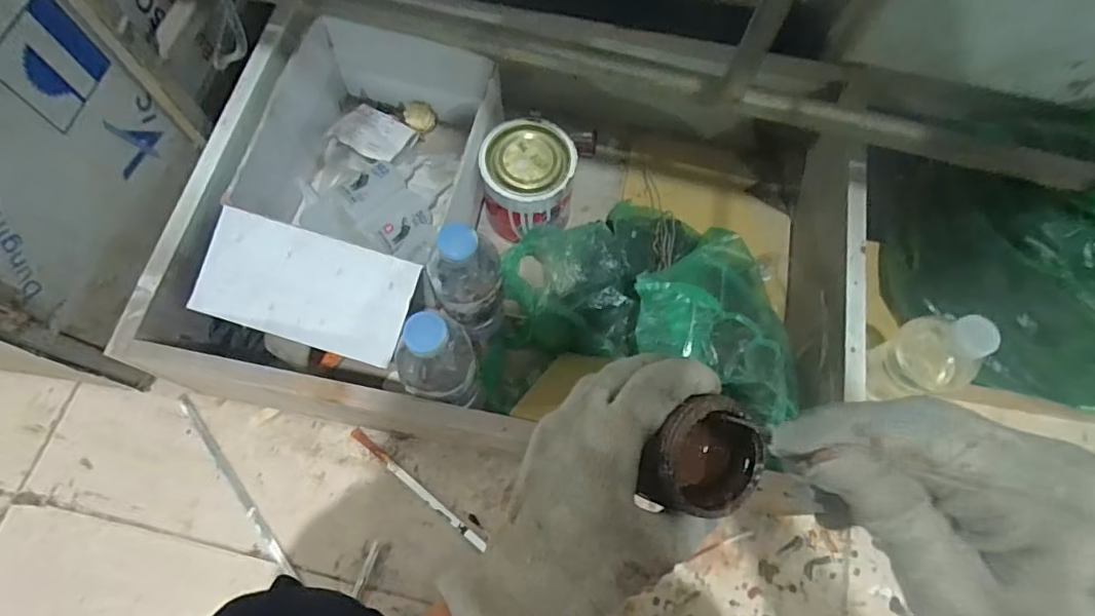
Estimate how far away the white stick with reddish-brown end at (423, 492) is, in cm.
59.1
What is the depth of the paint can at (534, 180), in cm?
62.6
